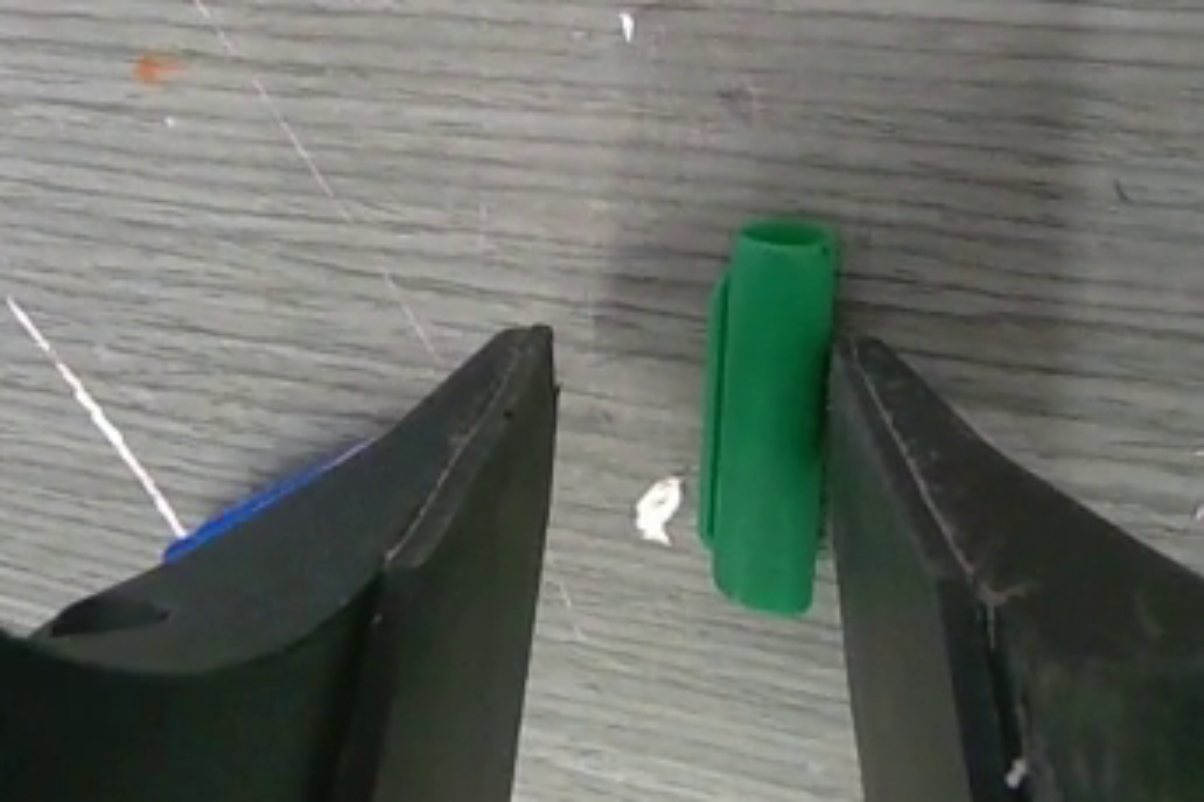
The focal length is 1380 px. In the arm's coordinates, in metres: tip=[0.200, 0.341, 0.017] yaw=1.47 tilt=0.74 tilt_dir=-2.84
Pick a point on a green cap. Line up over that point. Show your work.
Green cap: at (771, 306)
Spot straight below the gripper: (697, 358)
Gap right in the image ~ 0.010 m
Gap up in the image ~ 0.008 m
Image right, in the arm's axes = (cos(yaw), sin(yaw)) = (cos(1.47), sin(1.47)) = (0.101, 0.995)
Image up, in the arm's axes = (-sin(yaw), cos(yaw)) = (-0.995, 0.101)
Move = gap right * image right + gap up * image up = 0.010 * (0.101, 0.995) + 0.008 * (-0.995, 0.101) = (-0.007, 0.011) m
New position = tip + move = (0.200, 0.341) + (-0.007, 0.011) = (0.193, 0.352) m
Distance to move = sqrt((-0.007)**2 + 0.011**2) = 0.013 m
Lined up to begin with (within 0.02 m)? 0.013 < 0.02, so yes
